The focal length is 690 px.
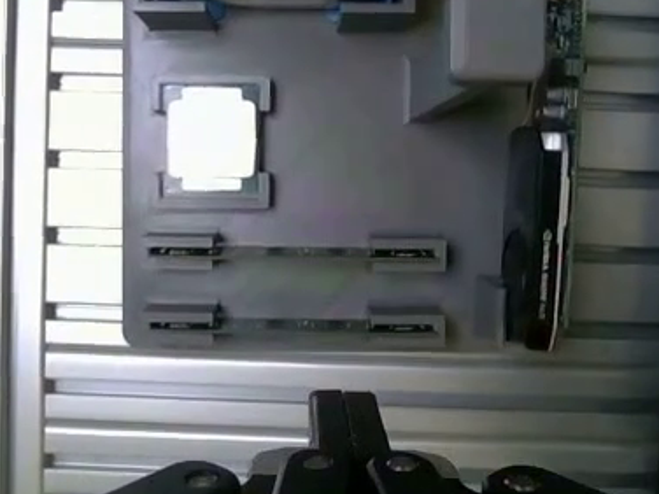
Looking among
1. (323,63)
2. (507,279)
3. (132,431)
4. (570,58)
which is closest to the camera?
(570,58)

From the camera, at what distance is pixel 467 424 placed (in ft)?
1.202

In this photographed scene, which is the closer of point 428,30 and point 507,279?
point 507,279

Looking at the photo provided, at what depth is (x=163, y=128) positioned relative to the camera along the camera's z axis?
1.107 feet

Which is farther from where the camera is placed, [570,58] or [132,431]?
[132,431]

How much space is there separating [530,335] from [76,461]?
24.4cm

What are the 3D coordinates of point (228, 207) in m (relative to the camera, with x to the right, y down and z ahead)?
(-0.049, -0.019, 0.333)

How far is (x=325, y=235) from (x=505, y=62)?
0.157 metres

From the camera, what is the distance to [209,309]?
1.097 ft

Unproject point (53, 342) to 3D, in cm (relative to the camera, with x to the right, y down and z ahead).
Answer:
(-14.5, 5.0, 35.6)

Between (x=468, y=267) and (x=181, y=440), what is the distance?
0.173 m

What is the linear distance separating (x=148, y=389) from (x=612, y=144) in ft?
0.894

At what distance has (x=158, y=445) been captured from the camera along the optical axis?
1.185ft

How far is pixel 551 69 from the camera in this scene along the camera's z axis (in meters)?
0.278

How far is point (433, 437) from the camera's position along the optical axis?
1.195ft

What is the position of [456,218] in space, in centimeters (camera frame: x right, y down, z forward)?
(6.3, -1.5, 34.6)

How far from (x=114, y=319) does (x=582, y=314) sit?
0.243 meters

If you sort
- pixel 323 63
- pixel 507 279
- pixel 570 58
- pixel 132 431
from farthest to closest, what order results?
pixel 132 431
pixel 323 63
pixel 507 279
pixel 570 58

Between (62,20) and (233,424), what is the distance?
0.747ft

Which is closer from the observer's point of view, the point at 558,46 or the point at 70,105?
the point at 558,46

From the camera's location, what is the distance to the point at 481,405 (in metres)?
0.366

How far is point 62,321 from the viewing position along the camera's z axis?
355 millimetres

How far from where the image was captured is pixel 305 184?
34.3cm
